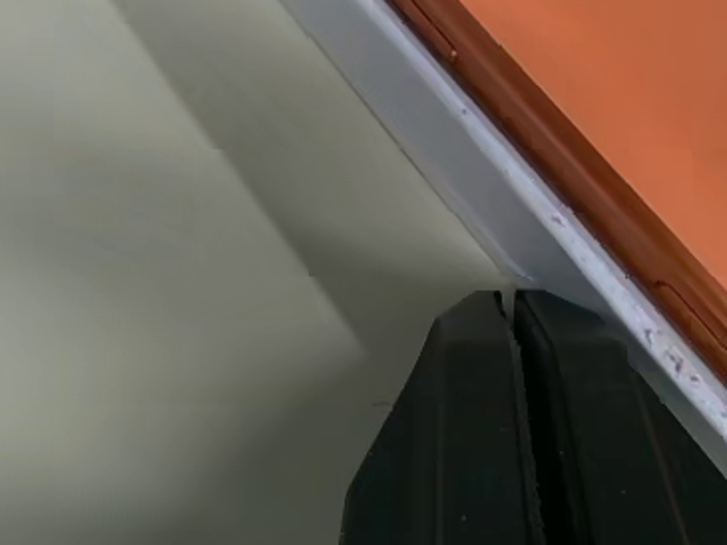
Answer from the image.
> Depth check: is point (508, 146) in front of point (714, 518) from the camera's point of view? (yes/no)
No
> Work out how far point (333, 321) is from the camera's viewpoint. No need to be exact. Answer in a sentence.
Relative to the camera, point (333, 321) sits at a depth of 10 cm.
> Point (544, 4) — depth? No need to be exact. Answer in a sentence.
The camera is separated from point (544, 4) by 9 cm.
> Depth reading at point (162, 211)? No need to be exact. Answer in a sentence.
Along the camera's viewing axis, point (162, 211) is 11 cm out.
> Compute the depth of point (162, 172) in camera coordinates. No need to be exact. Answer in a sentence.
Point (162, 172) appears at a camera distance of 11 cm.
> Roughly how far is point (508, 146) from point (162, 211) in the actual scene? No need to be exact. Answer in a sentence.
Point (508, 146) and point (162, 211) are 5 cm apart.
